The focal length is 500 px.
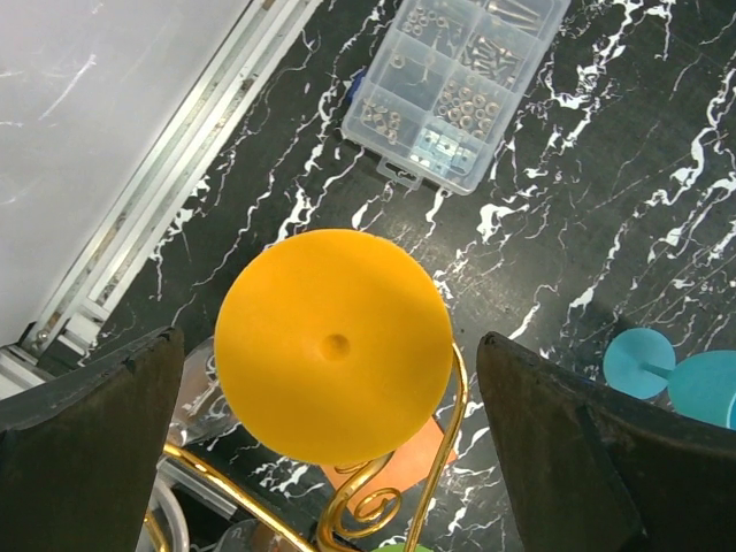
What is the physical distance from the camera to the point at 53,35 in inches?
11.31

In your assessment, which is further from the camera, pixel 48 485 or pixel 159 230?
pixel 159 230

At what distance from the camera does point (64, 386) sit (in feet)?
0.304

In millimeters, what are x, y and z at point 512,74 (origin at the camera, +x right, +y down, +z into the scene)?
(129, -181, 456)

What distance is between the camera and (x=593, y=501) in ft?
0.279

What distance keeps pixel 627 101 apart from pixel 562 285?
7.54 inches

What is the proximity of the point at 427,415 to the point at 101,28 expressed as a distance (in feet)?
1.097

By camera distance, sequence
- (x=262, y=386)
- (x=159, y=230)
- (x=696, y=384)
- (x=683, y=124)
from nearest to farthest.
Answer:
(x=262, y=386) < (x=696, y=384) < (x=159, y=230) < (x=683, y=124)

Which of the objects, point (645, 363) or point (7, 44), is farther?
point (645, 363)

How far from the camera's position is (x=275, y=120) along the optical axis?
478 millimetres

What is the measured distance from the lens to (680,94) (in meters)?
0.509

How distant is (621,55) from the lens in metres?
0.502

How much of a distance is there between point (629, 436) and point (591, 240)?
477 mm

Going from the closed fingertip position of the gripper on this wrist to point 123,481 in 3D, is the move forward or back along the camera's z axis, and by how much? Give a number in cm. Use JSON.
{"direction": "back", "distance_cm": 4.5}

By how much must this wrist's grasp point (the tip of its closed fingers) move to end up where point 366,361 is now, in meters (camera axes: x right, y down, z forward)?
(0.011, 0.008, 0.010)

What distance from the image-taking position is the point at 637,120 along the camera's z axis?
50.7cm

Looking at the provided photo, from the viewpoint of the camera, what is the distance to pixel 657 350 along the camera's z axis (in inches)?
20.41

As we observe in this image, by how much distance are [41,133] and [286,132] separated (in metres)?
0.213

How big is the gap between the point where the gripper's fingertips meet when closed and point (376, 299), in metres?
0.020

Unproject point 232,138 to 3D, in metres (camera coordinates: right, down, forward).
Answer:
(-0.132, -0.133, 0.476)

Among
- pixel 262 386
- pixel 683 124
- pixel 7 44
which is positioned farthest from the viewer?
pixel 683 124

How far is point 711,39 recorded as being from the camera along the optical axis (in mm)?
508

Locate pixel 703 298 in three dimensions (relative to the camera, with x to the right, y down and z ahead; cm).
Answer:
(34.1, 2.3, 52.5)

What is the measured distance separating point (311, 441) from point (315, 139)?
1.237 feet

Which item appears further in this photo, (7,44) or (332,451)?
(7,44)

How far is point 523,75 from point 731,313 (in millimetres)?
327

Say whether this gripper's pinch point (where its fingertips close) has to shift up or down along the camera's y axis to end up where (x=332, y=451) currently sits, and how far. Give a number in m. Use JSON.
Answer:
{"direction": "down", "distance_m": 0.036}
